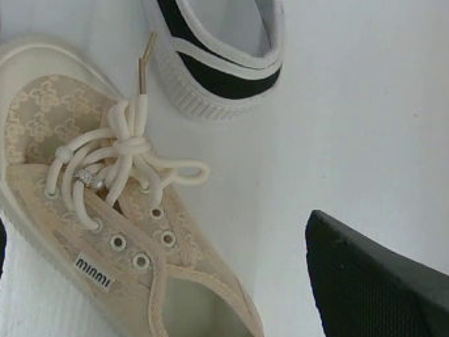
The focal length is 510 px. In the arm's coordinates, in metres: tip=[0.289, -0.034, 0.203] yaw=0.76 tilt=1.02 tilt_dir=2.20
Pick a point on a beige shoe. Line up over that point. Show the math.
Beige shoe: at (77, 177)
Going straight down, the gripper lands at: (104, 223)
Error right in the picture ~ -0.014 m
Error up in the picture ~ 0.024 m
Picture right, in the arm's axes = (cos(yaw), sin(yaw)) = (cos(0.76), sin(0.76)) = (0.725, 0.689)
Picture up, in the arm's axes = (-sin(yaw), cos(yaw)) = (-0.689, 0.725)
Move = error right * picture right + error up * picture up = -0.014 * (0.725, 0.689) + 0.024 * (-0.689, 0.725) = (-0.027, 0.008) m
New position = tip + move = (0.289, -0.034) + (-0.027, 0.008) = (0.262, -0.026) m
Distance to move = sqrt((-0.027)**2 + 0.008**2) = 0.028 m
Lined up to begin with (within 0.02 m)? 0.028 >= 0.02, so no
